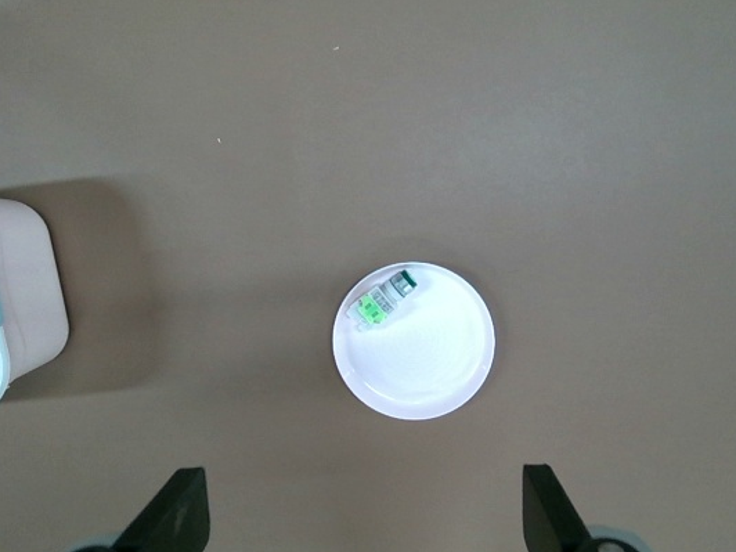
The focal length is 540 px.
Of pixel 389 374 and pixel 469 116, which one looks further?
pixel 389 374

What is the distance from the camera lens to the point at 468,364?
2.020 ft

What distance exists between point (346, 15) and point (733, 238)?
19.40 inches

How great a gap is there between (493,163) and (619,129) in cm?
14.1

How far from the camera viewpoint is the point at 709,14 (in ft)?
1.774

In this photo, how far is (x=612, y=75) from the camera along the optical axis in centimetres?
56.1

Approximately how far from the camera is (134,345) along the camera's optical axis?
0.667 meters

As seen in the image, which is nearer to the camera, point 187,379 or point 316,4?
point 316,4

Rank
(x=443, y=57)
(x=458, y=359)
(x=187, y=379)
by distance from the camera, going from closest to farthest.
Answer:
(x=443, y=57)
(x=458, y=359)
(x=187, y=379)

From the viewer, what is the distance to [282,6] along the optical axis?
1.944 feet

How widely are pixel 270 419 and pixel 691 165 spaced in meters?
0.566

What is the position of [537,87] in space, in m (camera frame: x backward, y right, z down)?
(-0.572, 0.184, -0.204)

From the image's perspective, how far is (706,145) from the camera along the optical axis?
1.831ft

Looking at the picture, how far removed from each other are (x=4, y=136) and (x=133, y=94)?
0.166 m

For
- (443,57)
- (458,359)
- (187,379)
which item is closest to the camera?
(443,57)

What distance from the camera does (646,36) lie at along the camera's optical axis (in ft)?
1.809

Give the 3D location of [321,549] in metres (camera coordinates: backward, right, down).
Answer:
(-0.676, -0.058, 0.348)

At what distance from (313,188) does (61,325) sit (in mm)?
340

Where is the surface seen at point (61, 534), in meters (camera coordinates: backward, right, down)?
(-0.716, -0.401, 0.339)

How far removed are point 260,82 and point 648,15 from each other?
424mm

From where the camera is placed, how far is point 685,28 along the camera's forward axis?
54.5 cm

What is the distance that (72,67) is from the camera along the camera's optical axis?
63.0cm

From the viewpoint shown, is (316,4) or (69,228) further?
(69,228)
